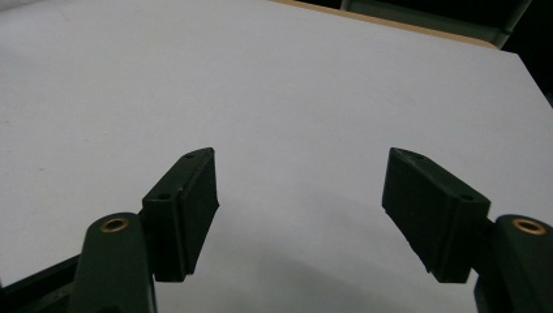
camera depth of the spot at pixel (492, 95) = 24.6cm
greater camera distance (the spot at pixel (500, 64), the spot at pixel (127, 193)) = the spot at pixel (500, 64)
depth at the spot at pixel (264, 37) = 29.1cm
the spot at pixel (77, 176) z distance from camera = 14.7cm
